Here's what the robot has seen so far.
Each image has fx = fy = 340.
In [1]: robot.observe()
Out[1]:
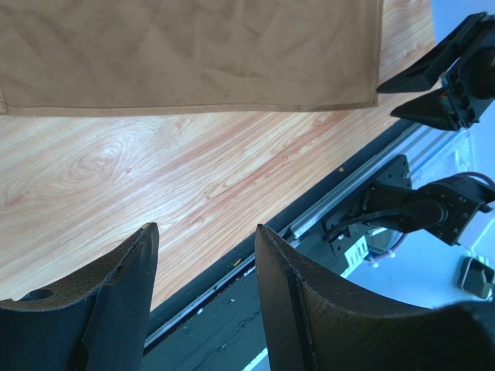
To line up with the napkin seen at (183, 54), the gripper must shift left.
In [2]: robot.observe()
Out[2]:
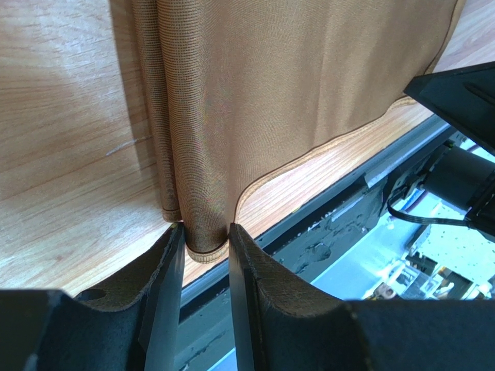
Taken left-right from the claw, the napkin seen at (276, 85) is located 32 mm to the right.
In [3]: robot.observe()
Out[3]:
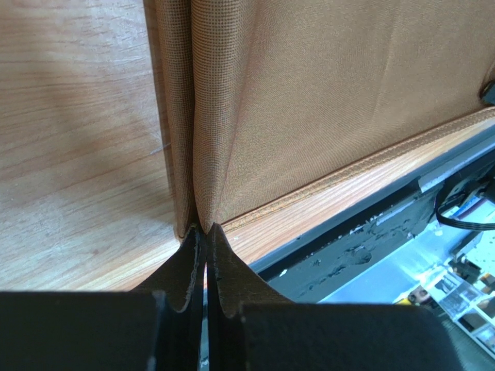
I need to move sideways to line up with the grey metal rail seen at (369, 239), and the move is 153 mm to the right.
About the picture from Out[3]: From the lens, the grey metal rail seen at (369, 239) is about 316 mm away.
